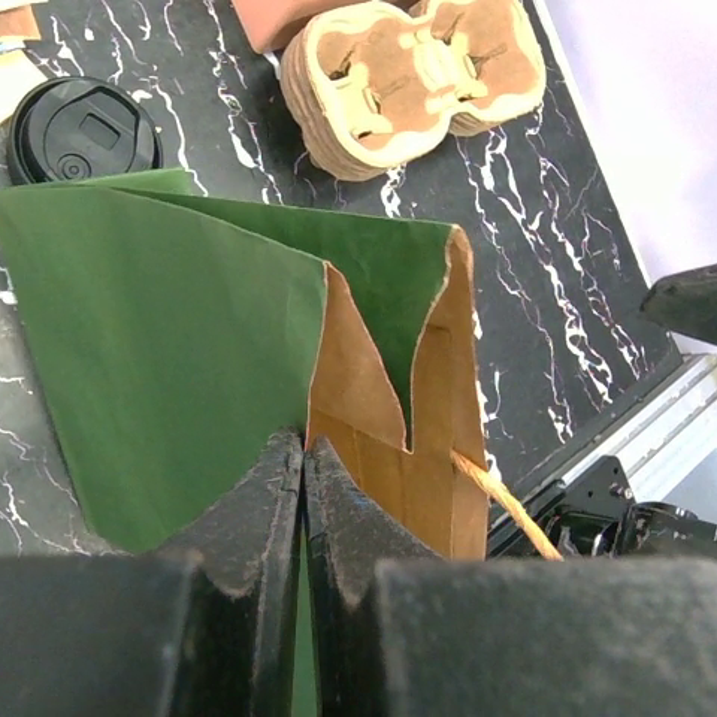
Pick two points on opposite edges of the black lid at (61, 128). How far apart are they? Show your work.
Actual size: about 7.9 cm
Opposite edges: (11, 133), (150, 121)
Size in the image = sqrt((150 - 11)^2 + (133 - 121)^2) = 140 px
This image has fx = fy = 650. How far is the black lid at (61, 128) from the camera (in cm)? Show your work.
Distance = focal length * actual size / size in the image = 650 * 7.9 / 140 = 36.7 cm
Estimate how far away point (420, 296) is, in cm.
15.6
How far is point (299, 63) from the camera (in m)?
0.406
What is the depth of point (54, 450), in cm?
39.1
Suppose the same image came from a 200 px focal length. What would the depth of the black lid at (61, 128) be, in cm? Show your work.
Distance = focal length * actual size / size in the image = 200 * 7.9 / 140 = 11.3 cm
